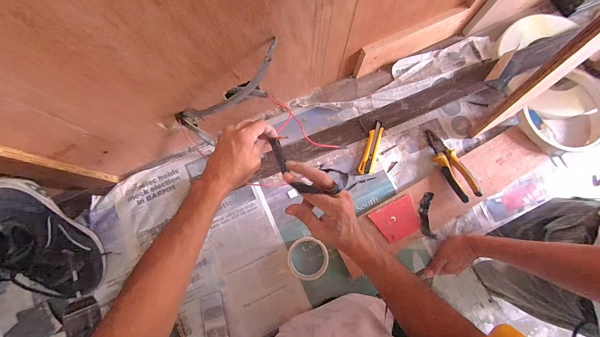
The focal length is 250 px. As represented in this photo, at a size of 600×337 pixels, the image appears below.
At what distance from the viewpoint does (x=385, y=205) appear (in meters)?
0.59

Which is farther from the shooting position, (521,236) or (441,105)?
(521,236)

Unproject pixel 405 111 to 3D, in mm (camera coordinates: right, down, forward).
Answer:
(273, -147, 655)

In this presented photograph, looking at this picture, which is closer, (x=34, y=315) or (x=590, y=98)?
(x=34, y=315)

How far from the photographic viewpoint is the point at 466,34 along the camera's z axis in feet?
2.23

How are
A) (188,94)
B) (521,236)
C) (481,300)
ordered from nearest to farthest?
(188,94) < (521,236) < (481,300)

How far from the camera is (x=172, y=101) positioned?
18.04 inches

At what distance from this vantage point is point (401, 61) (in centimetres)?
68.5

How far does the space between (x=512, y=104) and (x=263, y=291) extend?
64.5cm

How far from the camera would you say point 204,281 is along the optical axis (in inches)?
22.17

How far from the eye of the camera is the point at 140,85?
388 millimetres

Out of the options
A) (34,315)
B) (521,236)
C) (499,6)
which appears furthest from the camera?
(521,236)

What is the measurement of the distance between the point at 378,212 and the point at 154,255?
0.45 meters

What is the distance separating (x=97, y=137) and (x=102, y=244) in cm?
25.7

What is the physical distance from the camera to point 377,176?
62.4cm

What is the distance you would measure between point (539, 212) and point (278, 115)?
0.81 meters

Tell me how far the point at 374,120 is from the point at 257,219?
1.248 ft

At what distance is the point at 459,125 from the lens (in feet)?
2.12

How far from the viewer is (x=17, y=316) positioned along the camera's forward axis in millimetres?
546

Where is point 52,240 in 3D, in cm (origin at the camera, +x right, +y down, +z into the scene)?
(-43.8, 12.7, 44.7)

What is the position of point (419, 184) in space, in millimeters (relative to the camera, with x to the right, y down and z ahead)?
(288, 38, 611)

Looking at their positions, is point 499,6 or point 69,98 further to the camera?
point 499,6

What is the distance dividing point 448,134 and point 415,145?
0.304ft
